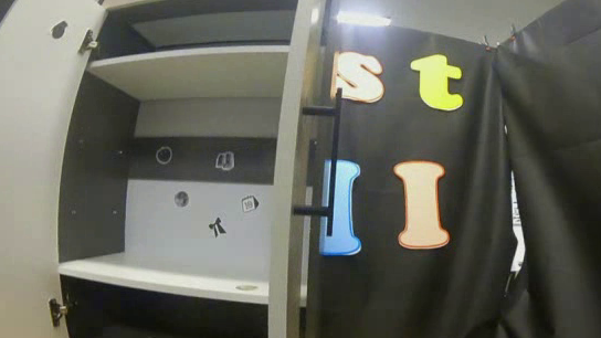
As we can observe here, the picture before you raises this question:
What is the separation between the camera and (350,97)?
116.9 cm

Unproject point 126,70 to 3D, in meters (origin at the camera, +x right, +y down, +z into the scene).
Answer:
(-0.388, -0.259, 0.691)

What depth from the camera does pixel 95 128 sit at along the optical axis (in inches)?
28.66

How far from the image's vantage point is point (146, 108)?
3.011 ft

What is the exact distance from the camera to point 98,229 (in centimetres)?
73.8

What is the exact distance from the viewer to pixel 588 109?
71.4 centimetres

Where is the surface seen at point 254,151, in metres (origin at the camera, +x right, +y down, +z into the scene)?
(-0.114, -0.049, 0.869)

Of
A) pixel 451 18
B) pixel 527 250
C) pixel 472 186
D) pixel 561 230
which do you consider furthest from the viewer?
pixel 451 18

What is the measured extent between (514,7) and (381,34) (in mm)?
750

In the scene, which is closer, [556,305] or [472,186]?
[556,305]

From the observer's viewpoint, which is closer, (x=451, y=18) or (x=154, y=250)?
(x=154, y=250)

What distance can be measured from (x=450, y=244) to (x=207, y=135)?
0.838 meters

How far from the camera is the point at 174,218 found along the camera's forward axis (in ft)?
2.819

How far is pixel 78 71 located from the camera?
0.621 m

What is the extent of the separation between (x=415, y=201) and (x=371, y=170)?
0.182 metres

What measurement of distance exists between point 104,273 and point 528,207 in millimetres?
1152

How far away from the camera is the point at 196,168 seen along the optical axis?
0.876 meters

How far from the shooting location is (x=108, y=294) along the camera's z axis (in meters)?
0.727

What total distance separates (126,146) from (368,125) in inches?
29.45

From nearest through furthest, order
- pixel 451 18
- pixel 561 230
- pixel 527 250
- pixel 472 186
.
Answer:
1. pixel 561 230
2. pixel 527 250
3. pixel 472 186
4. pixel 451 18

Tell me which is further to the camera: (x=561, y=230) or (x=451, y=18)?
(x=451, y=18)

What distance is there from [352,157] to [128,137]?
67.9cm

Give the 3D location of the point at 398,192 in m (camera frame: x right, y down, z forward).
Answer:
(0.309, 0.082, 1.087)
